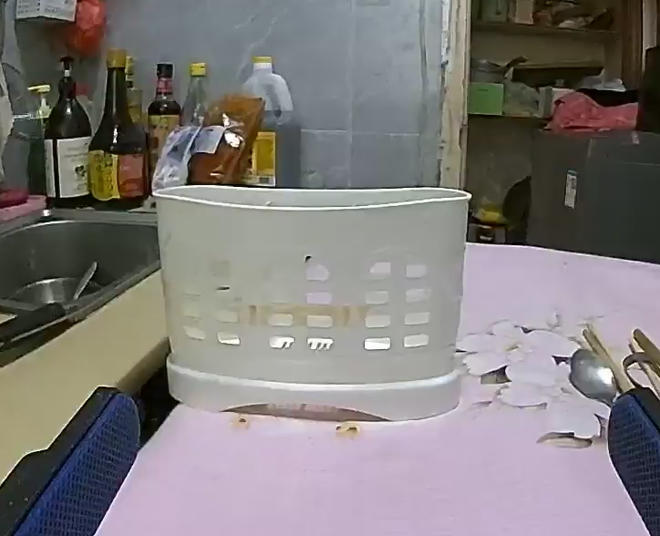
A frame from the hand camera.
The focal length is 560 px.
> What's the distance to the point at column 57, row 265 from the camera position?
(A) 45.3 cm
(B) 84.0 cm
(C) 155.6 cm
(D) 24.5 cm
(B)
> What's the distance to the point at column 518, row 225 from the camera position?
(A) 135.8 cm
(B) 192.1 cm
(B)
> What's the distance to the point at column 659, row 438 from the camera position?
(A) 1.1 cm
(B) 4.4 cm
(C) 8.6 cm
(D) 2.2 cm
(C)
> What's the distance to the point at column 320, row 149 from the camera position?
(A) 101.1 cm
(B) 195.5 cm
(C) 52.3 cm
(A)
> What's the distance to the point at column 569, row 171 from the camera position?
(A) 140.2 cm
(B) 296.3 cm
(A)
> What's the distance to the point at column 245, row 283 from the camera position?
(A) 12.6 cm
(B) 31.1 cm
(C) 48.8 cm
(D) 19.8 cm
(B)
